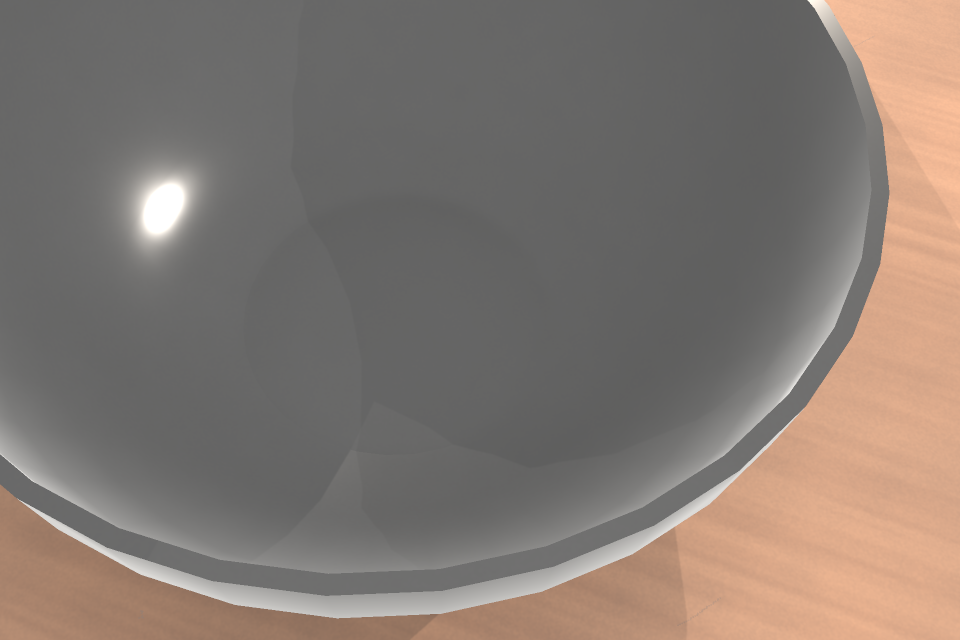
Say the depth of the bowl at (416,280). [centimeters] Just the number.
25.2
Find the depth of the spot at (346,512). [centimeters] Just the number.
21.5
How far is the spot at (715,203) from where the picture was taken? [centimeters] Just the number.
23.4
Which is nearest the camera out of the spot at (5,508) and the spot at (357,566)?
spot at (357,566)
distance the spot at (871,608) and the bowl at (416,280)
[centimeters] Just the number.
12.1
Is the spot at (871,608) further back in the scene than the spot at (389,176)? True or false?
False
